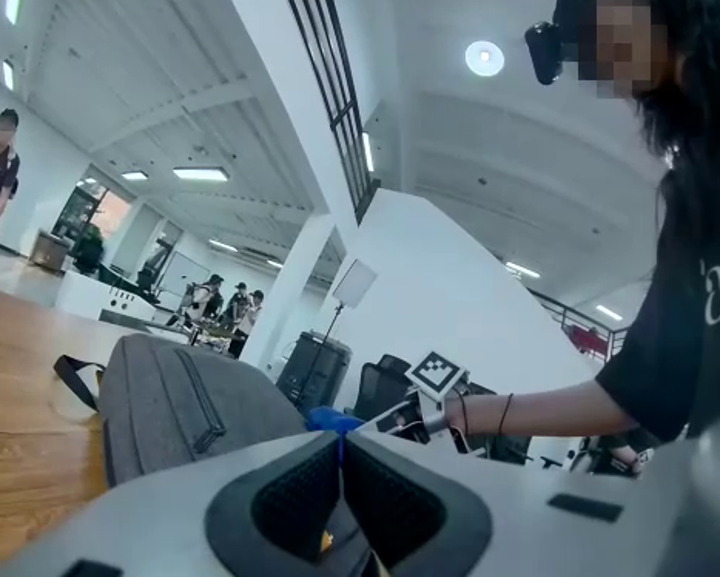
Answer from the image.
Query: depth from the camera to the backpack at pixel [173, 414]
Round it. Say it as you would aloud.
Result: sixteen centimetres
